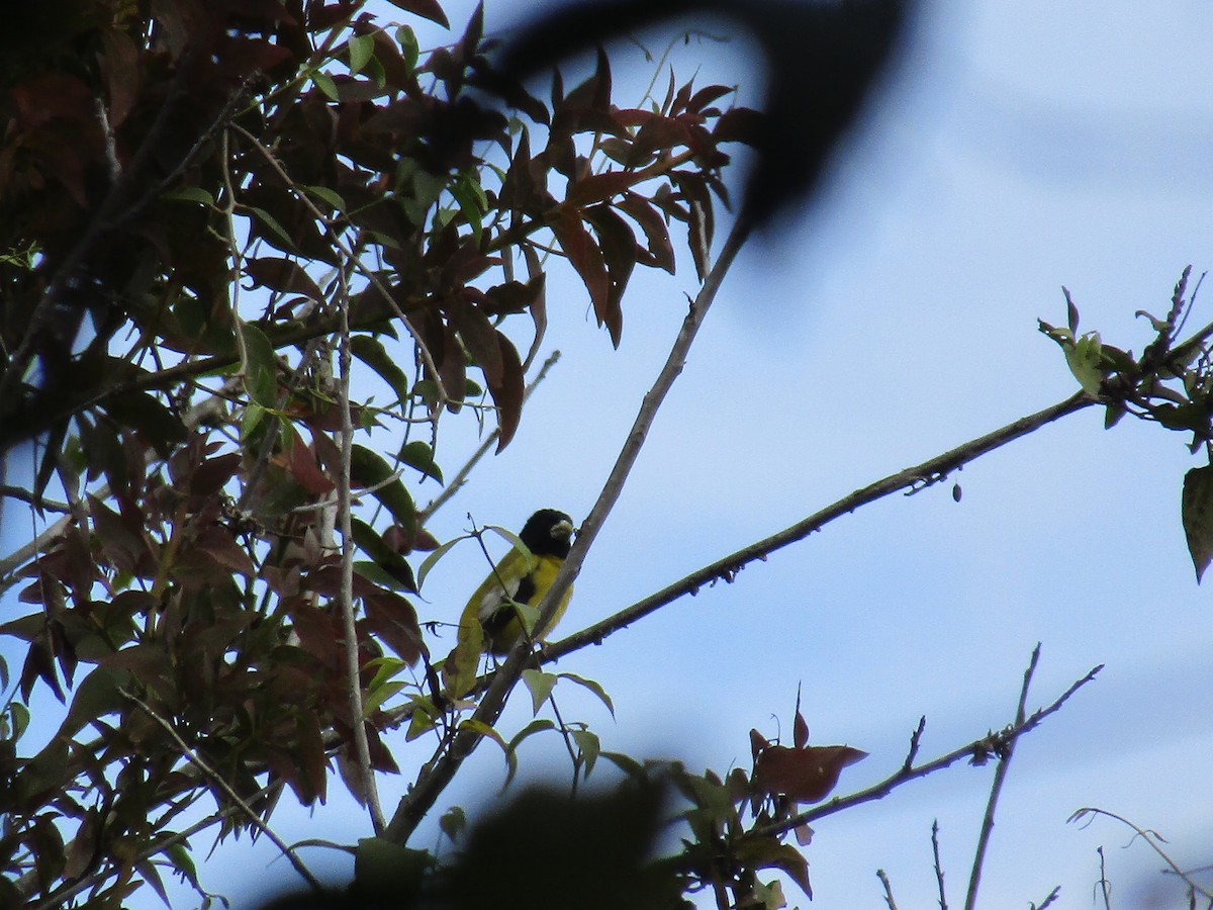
The estimated distance from the green leaf located at (260, 366) to the thin twig located at (571, 564) is 0.271 meters.
Of the reddish brown leaf located at (587, 267) and the thin twig located at (571, 564), the one nearer the lens is the thin twig.
Between the reddish brown leaf located at (587, 267) and pixel (766, 242), the distance is 0.380 meters.
Seen from the camera, of pixel (252, 687) and pixel (766, 242) the further one is pixel (252, 687).
From the lens, the green leaf located at (260, 366) is about 1.164 meters away.
Pixel (320, 437) is at a depth of 1.263 meters.
The real-world distance between pixel (252, 687) and pixel (770, 129) is approximately 0.548 meters.
